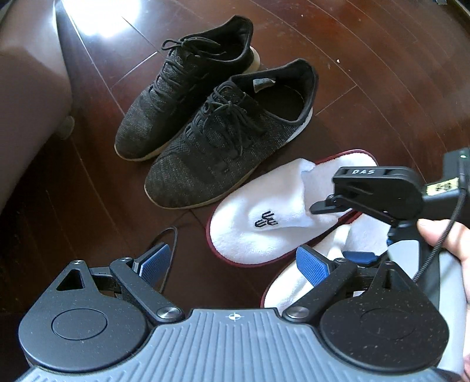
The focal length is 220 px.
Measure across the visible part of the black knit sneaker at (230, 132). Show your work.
Actual size ~ 9.7 cm
Opposite edges: (204, 102), (258, 164)
Size in the image = sqrt((258 - 204)**2 + (164 - 102)**2) = 82 px
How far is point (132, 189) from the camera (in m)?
0.318
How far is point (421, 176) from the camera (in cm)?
30.1
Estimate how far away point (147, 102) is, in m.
0.262
